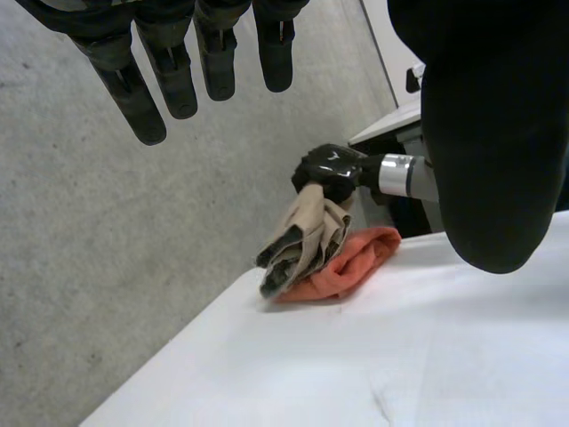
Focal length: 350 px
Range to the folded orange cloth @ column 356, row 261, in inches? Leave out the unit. 23.1
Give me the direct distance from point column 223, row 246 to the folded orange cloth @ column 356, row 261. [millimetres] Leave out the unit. 437
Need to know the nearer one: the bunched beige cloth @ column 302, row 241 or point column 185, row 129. bunched beige cloth @ column 302, row 241
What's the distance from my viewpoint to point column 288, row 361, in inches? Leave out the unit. 19.4
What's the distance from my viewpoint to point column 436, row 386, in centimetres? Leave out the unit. 35.3
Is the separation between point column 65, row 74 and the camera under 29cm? No
